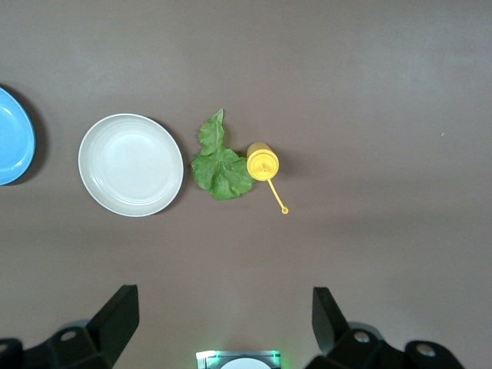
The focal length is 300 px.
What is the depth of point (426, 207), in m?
0.60
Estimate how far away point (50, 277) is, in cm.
64.4
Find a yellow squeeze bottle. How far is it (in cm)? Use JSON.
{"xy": [262, 163], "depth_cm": 43.3}
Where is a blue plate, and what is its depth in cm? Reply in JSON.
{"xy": [18, 141], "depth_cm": 56.5}
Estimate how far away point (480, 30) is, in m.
0.52
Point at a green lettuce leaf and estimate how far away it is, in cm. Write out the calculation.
Location: (219, 169)
Edges: (200, 128), (234, 197)
Apparent span = √((234 − 200)² + (197 − 128)²) = 77 px
Physical span ≈ 14.6 cm
Distance = focal length × physical span / apparent span = 300 × 14.6 / 77 = 56.9 cm
